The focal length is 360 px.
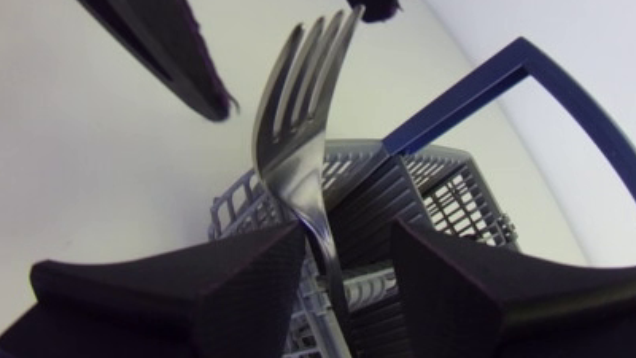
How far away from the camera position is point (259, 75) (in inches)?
13.52

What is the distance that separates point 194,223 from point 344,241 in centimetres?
10.0

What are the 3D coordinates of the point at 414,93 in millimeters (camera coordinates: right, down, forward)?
(137, -122, 495)

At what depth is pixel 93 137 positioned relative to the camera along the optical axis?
0.220 m

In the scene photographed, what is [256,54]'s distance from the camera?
0.357m

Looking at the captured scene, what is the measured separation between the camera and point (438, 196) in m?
0.244

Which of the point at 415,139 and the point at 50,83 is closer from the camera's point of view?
the point at 415,139

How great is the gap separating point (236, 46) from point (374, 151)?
0.233 metres

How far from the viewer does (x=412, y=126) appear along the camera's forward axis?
167mm

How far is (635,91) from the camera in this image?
44.5 cm

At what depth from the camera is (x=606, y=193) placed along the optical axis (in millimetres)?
513

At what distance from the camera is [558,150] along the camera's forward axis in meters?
0.586

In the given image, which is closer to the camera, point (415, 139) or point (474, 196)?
point (415, 139)

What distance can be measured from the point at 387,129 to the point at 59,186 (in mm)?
337

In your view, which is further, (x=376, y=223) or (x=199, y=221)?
(x=199, y=221)

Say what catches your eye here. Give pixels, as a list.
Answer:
- metal fork [299,104]

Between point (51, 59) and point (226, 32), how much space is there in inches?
7.35

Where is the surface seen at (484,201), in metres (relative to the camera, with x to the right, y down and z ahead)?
(0.106, 0.016, 0.216)
